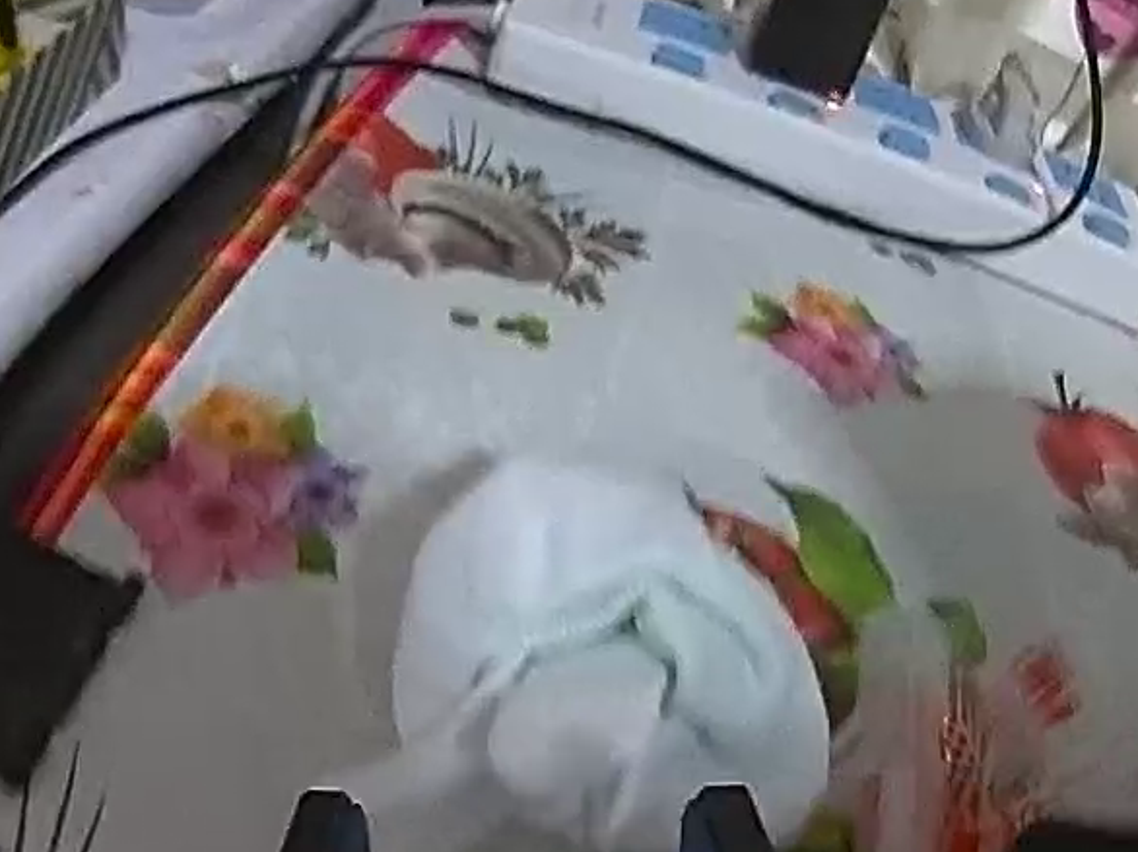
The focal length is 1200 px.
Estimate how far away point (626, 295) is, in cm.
32.0
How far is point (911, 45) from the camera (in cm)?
48.2
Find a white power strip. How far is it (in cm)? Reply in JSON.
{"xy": [575, 43], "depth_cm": 37.7}
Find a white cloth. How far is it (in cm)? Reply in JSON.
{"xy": [597, 666], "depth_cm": 18.1}
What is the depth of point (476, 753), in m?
0.185
